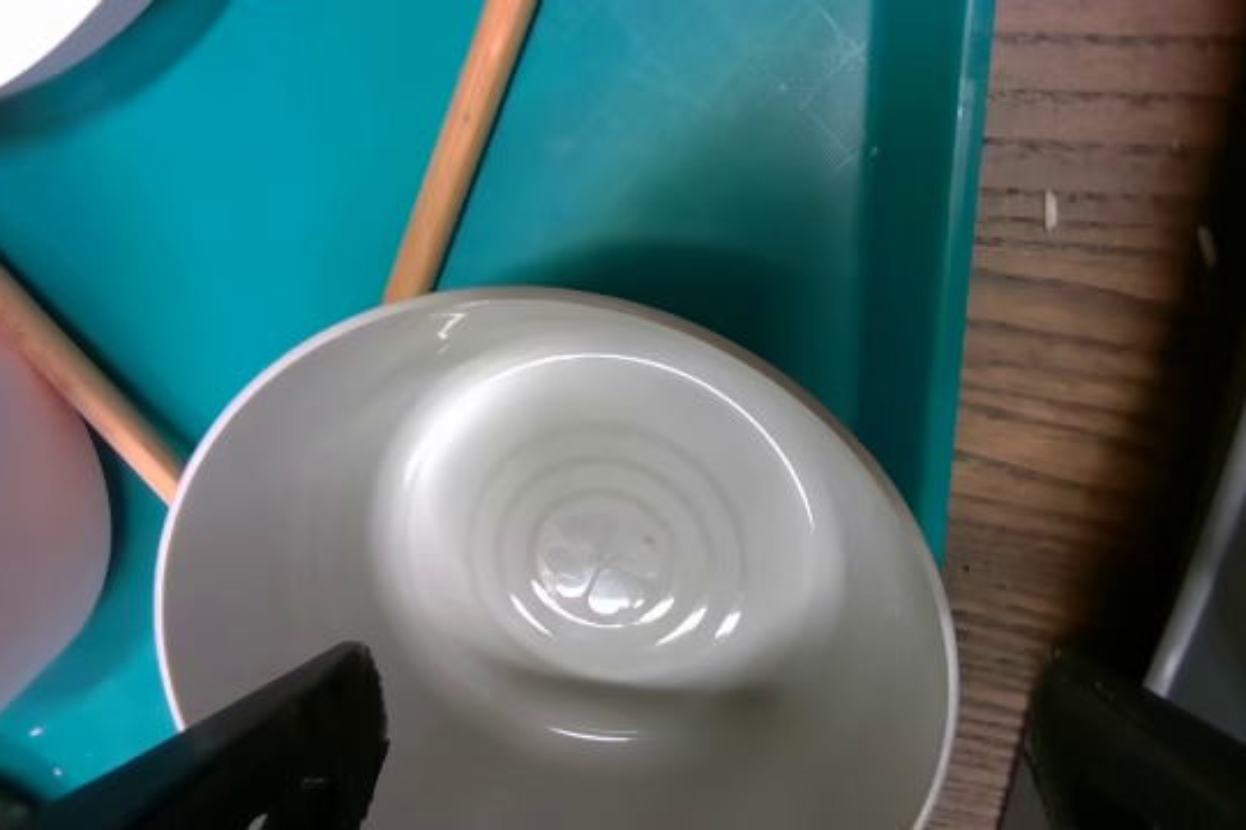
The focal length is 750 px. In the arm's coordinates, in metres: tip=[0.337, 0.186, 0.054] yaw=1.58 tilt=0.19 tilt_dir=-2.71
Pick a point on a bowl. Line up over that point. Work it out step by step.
Bowl: at (518, 487)
Going straight down, the gripper lands at: (725, 519)
Error right in the image ~ -0.042 m
Error up in the image ~ 0.004 m
Image right, in the arm's axes = (cos(yaw), sin(yaw)) = (cos(1.58), sin(1.58)) = (-0.009, 1.000)
Image up, in the arm's axes = (-sin(yaw), cos(yaw)) = (-1.000, -0.009)
Move = error right * image right + error up * image up = -0.042 * (-0.009, 1.000) + 0.004 * (-1.000, -0.009) = (-0.004, -0.042) m
Goal = tip + move = (0.337, 0.186) + (-0.004, -0.042) = (0.333, 0.144) m
Distance to move = sqrt((-0.004)**2 + (-0.042)**2) = 0.042 m
Lined up already (within 0.02 m)? 0.042 >= 0.02, so no
